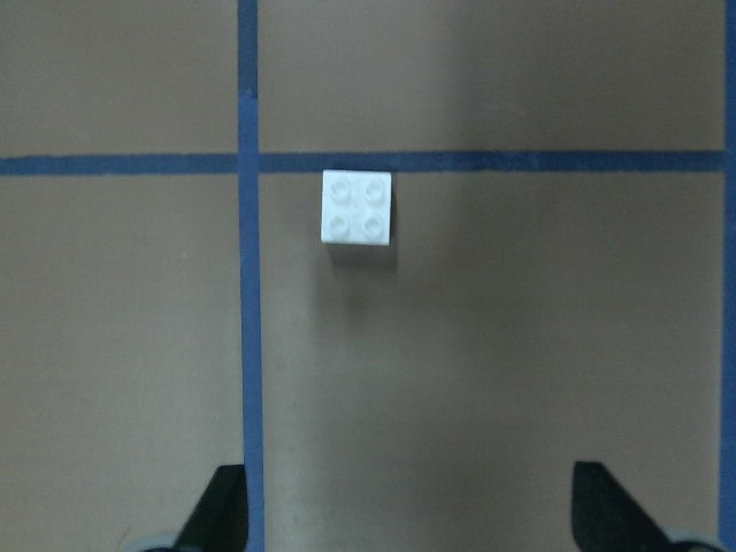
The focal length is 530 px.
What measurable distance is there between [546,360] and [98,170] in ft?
0.81

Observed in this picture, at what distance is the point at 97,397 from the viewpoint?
0.28 m

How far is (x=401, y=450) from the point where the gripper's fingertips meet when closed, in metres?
0.12

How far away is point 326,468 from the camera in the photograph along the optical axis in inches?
10.88

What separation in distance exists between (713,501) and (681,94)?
206 millimetres

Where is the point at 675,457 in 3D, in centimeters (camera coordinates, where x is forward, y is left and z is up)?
(27.1, -15.5, -9.1)

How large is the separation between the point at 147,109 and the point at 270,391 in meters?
0.15

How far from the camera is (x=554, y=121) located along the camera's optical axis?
0.26m

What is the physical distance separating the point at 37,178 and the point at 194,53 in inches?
4.04

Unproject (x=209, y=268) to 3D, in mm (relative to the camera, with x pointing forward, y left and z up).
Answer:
(272, 82, 5)

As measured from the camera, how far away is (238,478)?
0.14m

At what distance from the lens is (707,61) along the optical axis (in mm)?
258

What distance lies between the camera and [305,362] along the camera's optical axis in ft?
0.90

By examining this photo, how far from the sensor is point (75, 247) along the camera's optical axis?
0.27 m

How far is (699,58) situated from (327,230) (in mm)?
199

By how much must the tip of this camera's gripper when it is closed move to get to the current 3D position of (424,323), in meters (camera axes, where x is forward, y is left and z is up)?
(0.110, -0.015, 0.034)

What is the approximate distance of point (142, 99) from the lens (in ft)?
0.87

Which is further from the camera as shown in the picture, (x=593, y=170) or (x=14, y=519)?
(x=14, y=519)

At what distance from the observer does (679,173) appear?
0.26 m

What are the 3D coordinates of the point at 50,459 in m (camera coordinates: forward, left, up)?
(0.280, 0.169, -0.096)

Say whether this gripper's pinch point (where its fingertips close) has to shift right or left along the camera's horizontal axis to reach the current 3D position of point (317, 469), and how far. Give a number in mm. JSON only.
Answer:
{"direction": "left", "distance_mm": 40}

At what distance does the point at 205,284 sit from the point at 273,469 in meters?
0.10

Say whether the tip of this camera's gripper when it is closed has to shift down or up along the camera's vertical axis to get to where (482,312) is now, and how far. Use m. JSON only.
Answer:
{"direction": "up", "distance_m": 0.040}
